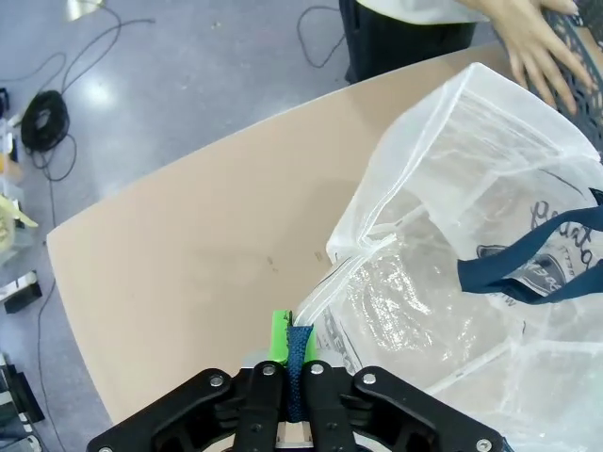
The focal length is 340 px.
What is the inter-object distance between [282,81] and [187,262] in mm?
1179

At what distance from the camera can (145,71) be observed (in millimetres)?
1423

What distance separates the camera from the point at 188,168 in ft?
1.381

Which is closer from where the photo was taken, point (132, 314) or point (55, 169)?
point (132, 314)

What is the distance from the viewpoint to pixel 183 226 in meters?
0.414

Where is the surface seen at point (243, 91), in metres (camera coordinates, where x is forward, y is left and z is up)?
(1.373, 0.215, 0.605)

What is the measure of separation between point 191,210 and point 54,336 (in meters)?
1.553

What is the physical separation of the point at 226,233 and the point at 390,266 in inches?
7.77

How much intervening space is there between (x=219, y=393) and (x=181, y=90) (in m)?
1.550

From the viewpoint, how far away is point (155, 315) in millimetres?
404

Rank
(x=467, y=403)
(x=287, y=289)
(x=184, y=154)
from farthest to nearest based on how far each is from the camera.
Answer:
(x=184, y=154) → (x=287, y=289) → (x=467, y=403)

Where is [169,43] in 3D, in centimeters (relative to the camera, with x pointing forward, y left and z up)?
(142.8, 61.3, 93.0)

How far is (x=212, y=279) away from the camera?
15.94 inches

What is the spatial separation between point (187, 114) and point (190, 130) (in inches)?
3.20

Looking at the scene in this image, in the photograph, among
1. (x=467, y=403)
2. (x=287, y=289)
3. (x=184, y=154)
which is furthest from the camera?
(x=184, y=154)

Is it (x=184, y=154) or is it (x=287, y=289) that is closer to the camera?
(x=287, y=289)

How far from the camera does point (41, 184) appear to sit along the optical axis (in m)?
1.423

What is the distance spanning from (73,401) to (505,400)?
6.092ft

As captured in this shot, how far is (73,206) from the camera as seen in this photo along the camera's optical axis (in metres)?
1.395

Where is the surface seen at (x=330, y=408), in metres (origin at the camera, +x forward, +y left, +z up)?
(0.087, -0.010, -0.049)

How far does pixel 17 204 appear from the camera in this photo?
136.3 centimetres

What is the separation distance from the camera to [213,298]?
40.2 centimetres

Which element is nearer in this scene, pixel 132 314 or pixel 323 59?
pixel 132 314
